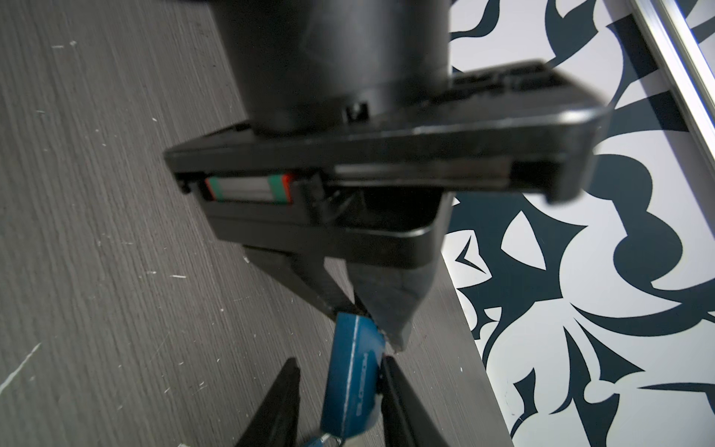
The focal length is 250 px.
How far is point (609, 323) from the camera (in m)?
0.454
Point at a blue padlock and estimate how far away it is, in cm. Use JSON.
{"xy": [351, 412], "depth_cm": 7.8}
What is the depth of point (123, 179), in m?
0.192
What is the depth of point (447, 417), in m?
0.397
